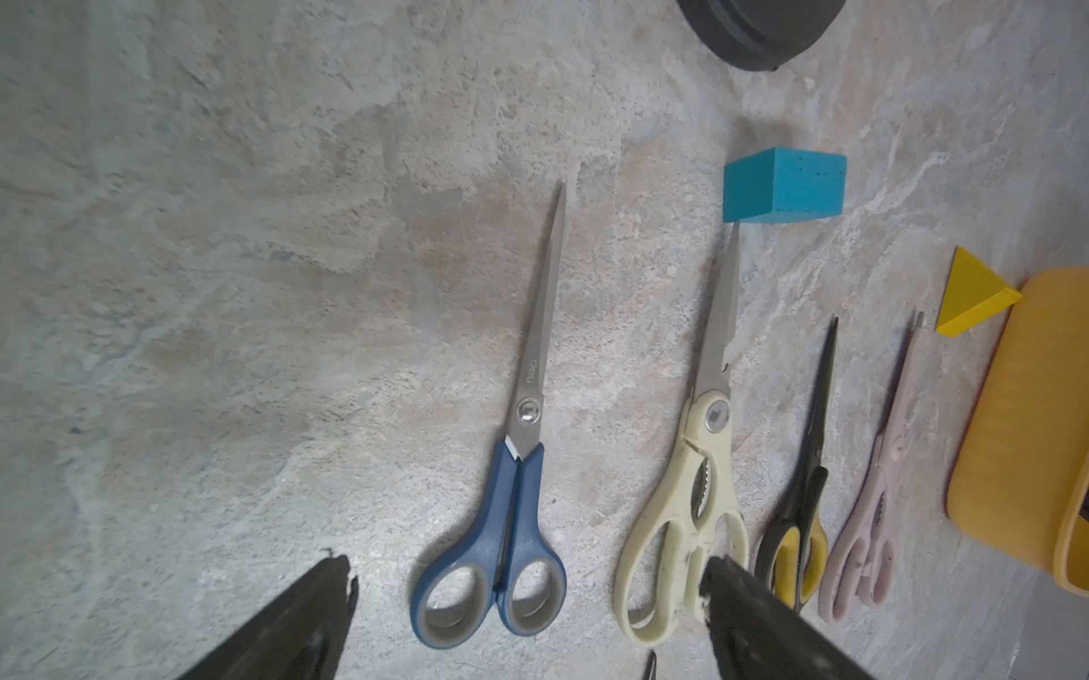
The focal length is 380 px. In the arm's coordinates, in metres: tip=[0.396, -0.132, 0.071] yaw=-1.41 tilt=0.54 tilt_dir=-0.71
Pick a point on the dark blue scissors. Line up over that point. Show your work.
Dark blue scissors: pixel (501, 544)
Where the gripper would land: (467, 475)
Gap right in the image ≈ 0.011 m
Gap up in the image ≈ -0.025 m
Image right, in the arm's axes = (cos(yaw), sin(yaw)) = (cos(-1.41), sin(-1.41)) = (0.160, -0.987)
Image up, in the arm's axes = (-sin(yaw), cos(yaw)) = (0.987, 0.160)
Move = gap right × image right + gap up × image up = 0.011 × (0.160, -0.987) + (-0.025) × (0.987, 0.160) = (-0.023, -0.015) m
New position = tip + move = (0.396, -0.132) + (-0.023, -0.015) = (0.373, -0.147) m
Distance to move = √((-0.023)² + (-0.015)²) = 0.027 m
Lined up before the move (within 0.02 m)? 0.027 ≥ 0.02, so no
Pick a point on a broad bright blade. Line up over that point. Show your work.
Broad bright blade: pixel (712, 372)
Where the gripper would land: (467, 475)
Gap right in the image ≈ 0.119 m
Gap up in the image ≈ 0.031 m
Image right, in the arm's axes = (cos(yaw), sin(yaw)) = (cos(-1.41), sin(-1.41)) = (0.160, -0.987)
Image up, in the arm's axes = (-sin(yaw), cos(yaw)) = (0.987, 0.160)
Move = gap right × image right + gap up × image up = 0.119 × (0.160, -0.987) + 0.031 × (0.987, 0.160) = (0.050, -0.112) m
New position = tip + move = (0.396, -0.132) + (0.050, -0.112) = (0.446, -0.244) m
Distance to move = √(0.050² + (-0.112)²) = 0.123 m
Lined up before the move (within 0.02 m)? 0.123 ≥ 0.02, so no
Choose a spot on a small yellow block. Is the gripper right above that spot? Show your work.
Small yellow block: pixel (977, 291)
Where the gripper would land: (467, 475)
Gap right in the image ≈ 0.355 m
Gap up in the image ≈ 0.069 m
Image right, in the arm's axes = (cos(yaw), sin(yaw)) = (cos(-1.41), sin(-1.41)) = (0.160, -0.987)
Image up, in the arm's axes = (-sin(yaw), cos(yaw)) = (0.987, 0.160)
Move = gap right × image right + gap up × image up = 0.355 × (0.160, -0.987) + 0.069 × (0.987, 0.160) = (0.125, -0.339) m
New position = tip + move = (0.396, -0.132) + (0.125, -0.339) = (0.521, -0.471) m
Distance to move = √(0.125² + (-0.339)²) = 0.361 m
Lined up (within 0.02 m)? 0.361 ≥ 0.02, so no
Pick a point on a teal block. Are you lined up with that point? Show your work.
Teal block: pixel (784, 185)
Where the gripper would land: (467, 475)
Gap right in the image ≈ 0.130 m
Gap up in the image ≈ 0.108 m
Image right, in the arm's axes = (cos(yaw), sin(yaw)) = (cos(-1.41), sin(-1.41)) = (0.160, -0.987)
Image up, in the arm's axes = (-sin(yaw), cos(yaw)) = (0.987, 0.160)
Move = gap right × image right + gap up × image up = 0.130 × (0.160, -0.987) + 0.108 × (0.987, 0.160) = (0.127, -0.111) m
New position = tip + move = (0.396, -0.132) + (0.127, -0.111) = (0.523, -0.243) m
Distance to move = √(0.127² + (-0.111)²) = 0.169 m
Lined up (within 0.02 m)? 0.169 ≥ 0.02, so no
